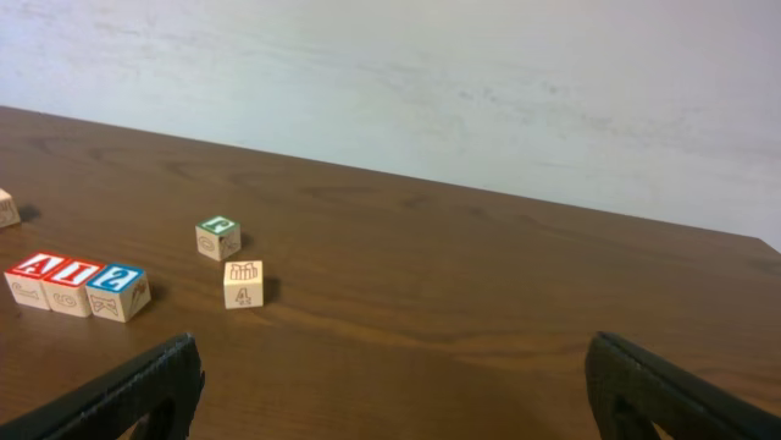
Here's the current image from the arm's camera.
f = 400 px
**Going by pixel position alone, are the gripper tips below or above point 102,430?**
The gripper tips appear above point 102,430 in the image.

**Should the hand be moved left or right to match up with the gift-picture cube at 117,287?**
In the photo, the gift-picture cube at 117,287 is found to the left of the gripper.

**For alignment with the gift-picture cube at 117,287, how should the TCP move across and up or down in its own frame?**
To center the gift-picture cube at 117,287 on the tool axis, the gripper moves 7.9 in to the left and 3.8 in down.

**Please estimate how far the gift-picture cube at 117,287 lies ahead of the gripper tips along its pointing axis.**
The approach depth from the fingertips to the gift-picture cube at 117,287 is about 6.7 in.

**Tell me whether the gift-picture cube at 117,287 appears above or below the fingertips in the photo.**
The gift-picture cube at 117,287 appears above the fingertips in the photo.

